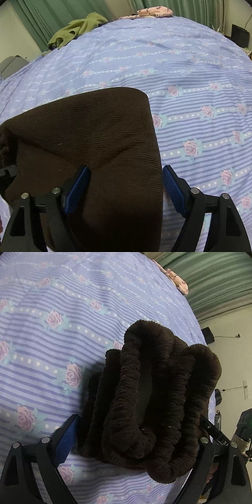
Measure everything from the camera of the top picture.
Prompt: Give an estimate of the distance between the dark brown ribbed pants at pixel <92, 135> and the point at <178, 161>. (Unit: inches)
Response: They're about 4.0 in apart.

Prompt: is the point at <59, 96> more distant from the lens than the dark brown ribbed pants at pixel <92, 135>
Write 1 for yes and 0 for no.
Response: 1

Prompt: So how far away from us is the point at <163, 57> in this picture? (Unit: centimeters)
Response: 23.6 cm.

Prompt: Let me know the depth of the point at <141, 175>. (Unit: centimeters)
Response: I'd estimate 9.7 cm.

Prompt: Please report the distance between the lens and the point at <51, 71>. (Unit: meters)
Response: 0.361 m.

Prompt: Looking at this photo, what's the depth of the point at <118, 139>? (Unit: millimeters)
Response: Roughly 116 mm.

